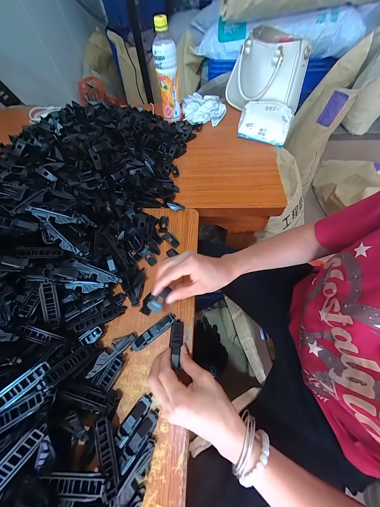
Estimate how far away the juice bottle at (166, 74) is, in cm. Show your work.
Edges: (159, 14), (175, 121)
Physical size ≈ 31.4 cm
Apparent size = √((175 − 159)² + (121 − 14)²) = 108 px
Focal length ≈ 190 px
Depth = focal length × physical size ÷ apparent size = 190 × 31.4 ÷ 108 = 55.2 cm
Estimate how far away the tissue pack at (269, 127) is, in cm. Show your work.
Edges: (240, 115), (289, 127)
Physical size ≈ 14.2 cm
Apparent size = √((289 − 240)² + (127 − 115)²) = 50 px
Depth = focal length × physical size ÷ apparent size = 190 × 14.2 ÷ 50 = 54.0 cm
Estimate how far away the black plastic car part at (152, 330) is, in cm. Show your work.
Edges: (131, 350), (174, 315)
Physical size ≈ 9.1 cm
Apparent size = √((174 − 131)² + (350 − 315)²) = 55 px
Depth = focal length × physical size ÷ apparent size = 190 × 9.1 ÷ 55 = 31.4 cm
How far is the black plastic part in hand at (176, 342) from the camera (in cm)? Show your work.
Edges: (179, 319), (174, 370)
Physical size ≈ 7.9 cm
Apparent size = √((179 − 174)² + (370 − 319)²) = 51 px
Depth = focal length × physical size ÷ apparent size = 190 × 7.9 ÷ 51 = 29.4 cm
